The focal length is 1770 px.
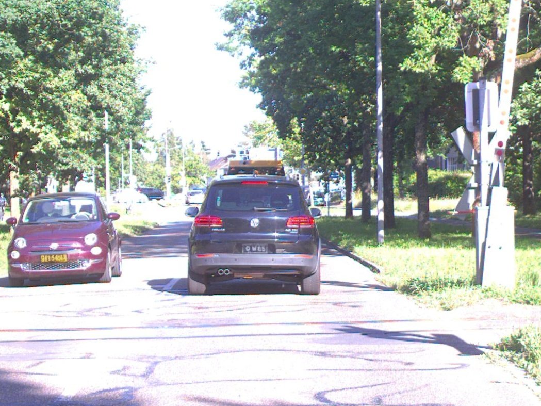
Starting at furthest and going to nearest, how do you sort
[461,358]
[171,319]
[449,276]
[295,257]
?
1. [449,276]
2. [295,257]
3. [171,319]
4. [461,358]

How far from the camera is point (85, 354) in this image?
633 inches

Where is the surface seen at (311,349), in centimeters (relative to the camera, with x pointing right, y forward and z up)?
(37, 1593, -131)

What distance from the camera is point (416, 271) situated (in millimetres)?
29069

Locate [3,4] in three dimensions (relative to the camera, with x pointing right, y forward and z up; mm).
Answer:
(-5099, 34024, 3778)

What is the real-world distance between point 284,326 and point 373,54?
28913 millimetres

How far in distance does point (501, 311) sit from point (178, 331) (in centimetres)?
418

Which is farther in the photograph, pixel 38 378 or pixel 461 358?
pixel 461 358

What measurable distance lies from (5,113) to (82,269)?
29691mm

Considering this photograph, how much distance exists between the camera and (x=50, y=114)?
58.3 meters

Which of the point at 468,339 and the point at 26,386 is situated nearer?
the point at 26,386

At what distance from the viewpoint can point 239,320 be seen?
64.4ft

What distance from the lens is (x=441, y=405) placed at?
476 inches

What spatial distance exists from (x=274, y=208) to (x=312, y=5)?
22258 millimetres

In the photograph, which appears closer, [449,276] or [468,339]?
[468,339]

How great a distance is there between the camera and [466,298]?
21.3 metres

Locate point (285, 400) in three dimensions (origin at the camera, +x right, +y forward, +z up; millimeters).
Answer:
(105, 12335, -1370)

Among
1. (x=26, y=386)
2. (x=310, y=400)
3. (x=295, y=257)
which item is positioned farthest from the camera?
(x=295, y=257)

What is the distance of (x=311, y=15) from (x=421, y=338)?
28352mm

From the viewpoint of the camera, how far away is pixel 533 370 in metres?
14.0

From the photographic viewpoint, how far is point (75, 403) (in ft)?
40.8

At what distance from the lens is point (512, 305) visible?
20658 mm

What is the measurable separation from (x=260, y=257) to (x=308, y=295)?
1.07 m
